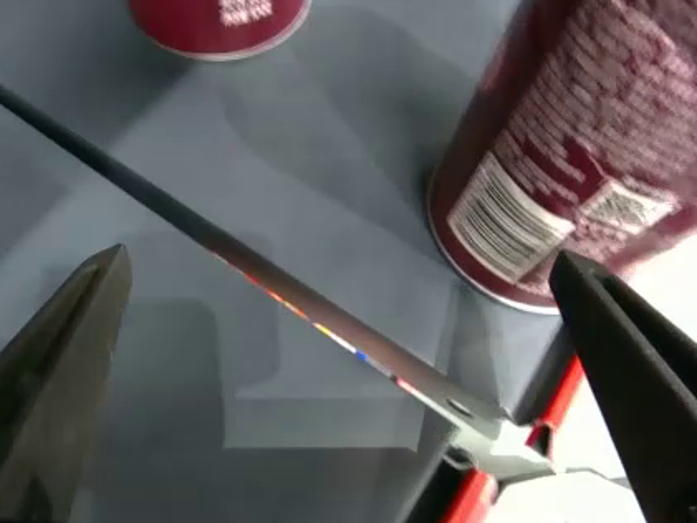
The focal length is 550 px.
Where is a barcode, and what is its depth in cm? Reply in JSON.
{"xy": [505, 229], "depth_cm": 13.4}
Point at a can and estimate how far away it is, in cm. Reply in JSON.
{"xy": [214, 22], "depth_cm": 17.1}
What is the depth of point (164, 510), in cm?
13.5
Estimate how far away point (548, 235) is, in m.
0.126
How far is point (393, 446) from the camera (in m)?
0.143
